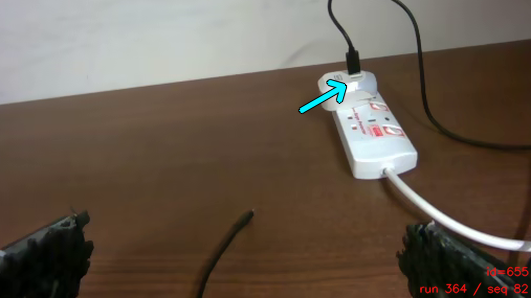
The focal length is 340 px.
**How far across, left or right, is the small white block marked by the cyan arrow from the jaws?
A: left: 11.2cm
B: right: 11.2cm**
B

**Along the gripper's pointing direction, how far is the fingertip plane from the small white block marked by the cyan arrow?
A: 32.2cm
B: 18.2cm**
A

